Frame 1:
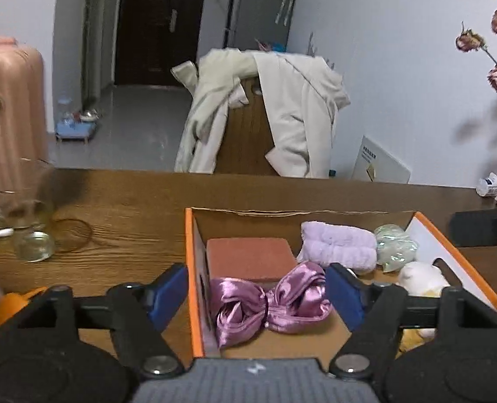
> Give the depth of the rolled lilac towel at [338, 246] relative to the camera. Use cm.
38.4
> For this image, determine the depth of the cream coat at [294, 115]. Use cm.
107.3
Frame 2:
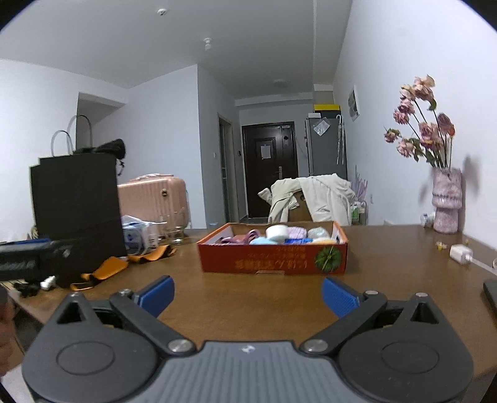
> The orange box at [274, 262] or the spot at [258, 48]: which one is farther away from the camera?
spot at [258, 48]
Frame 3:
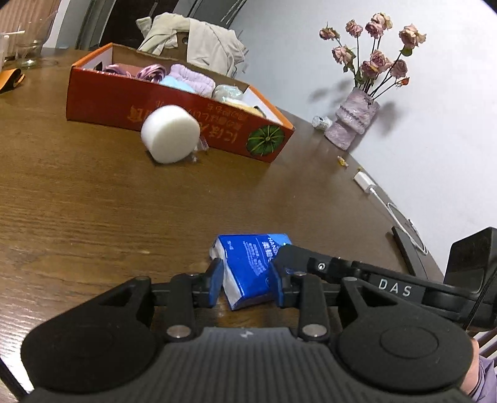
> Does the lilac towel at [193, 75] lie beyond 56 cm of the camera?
Nope.
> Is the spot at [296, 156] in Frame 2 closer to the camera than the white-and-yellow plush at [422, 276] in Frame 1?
Nope.
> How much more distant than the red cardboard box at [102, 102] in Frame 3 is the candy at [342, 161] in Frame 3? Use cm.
41.8
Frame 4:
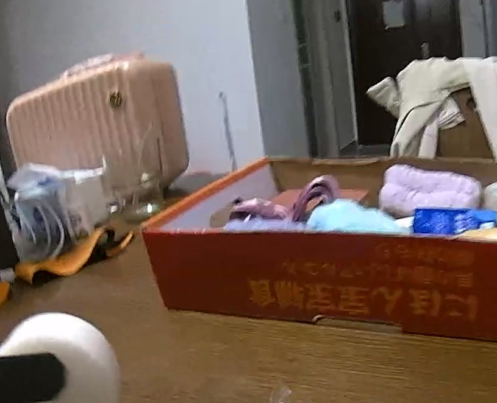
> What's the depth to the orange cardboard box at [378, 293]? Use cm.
26.7
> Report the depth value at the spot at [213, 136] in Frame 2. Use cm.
342.4
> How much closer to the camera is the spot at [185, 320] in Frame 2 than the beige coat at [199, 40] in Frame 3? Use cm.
58.9
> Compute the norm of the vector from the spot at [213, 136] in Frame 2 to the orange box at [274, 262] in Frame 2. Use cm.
334.7
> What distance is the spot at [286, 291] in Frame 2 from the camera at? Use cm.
41.3
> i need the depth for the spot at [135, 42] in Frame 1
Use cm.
392.9
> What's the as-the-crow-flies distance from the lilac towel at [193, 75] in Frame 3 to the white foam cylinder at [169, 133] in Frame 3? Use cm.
26.3
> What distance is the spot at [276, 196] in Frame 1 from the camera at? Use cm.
56.9
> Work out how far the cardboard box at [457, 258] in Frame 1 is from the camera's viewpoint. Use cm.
35.3
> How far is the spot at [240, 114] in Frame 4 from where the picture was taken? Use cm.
301.2
